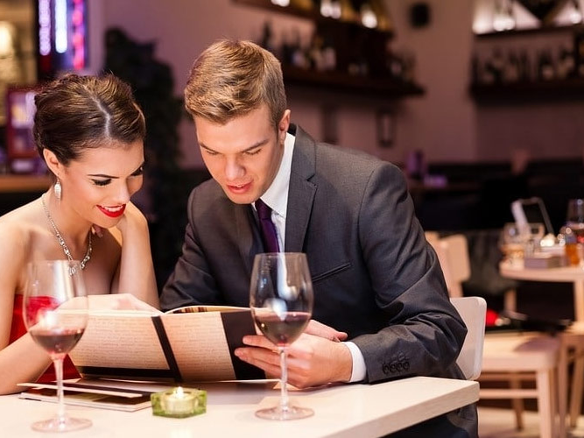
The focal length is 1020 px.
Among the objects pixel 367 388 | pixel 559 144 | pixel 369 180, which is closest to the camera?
pixel 367 388

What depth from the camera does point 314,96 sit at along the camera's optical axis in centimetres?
1077

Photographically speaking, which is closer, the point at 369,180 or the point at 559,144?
the point at 369,180

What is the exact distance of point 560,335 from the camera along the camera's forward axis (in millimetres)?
4563

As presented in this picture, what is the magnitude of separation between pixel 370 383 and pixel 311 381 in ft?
0.49

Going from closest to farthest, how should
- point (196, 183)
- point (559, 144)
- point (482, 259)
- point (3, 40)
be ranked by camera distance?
point (482, 259) < point (196, 183) < point (3, 40) < point (559, 144)

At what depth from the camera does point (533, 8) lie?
501 inches

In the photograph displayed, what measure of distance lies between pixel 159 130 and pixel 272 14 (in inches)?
92.1

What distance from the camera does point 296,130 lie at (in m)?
2.34

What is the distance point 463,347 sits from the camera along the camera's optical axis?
2371 mm

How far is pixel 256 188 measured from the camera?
2085 mm

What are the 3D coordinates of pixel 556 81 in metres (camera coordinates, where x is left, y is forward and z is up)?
(-3.15, 12.23, 1.65)

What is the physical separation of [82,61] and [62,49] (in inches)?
15.3

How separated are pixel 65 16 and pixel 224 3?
4.68ft

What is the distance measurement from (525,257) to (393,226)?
91.3 inches

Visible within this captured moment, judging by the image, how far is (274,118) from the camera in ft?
6.81

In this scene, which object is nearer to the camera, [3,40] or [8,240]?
[8,240]

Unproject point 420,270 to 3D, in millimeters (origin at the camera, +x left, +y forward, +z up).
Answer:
(-264, 2097, -105)

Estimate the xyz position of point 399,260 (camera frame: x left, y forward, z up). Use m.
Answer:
(-0.22, 2.11, -0.09)

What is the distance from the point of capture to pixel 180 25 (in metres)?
8.91

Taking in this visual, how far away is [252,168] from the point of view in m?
2.05

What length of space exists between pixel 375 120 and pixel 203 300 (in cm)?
1000

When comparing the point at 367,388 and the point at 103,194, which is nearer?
the point at 367,388
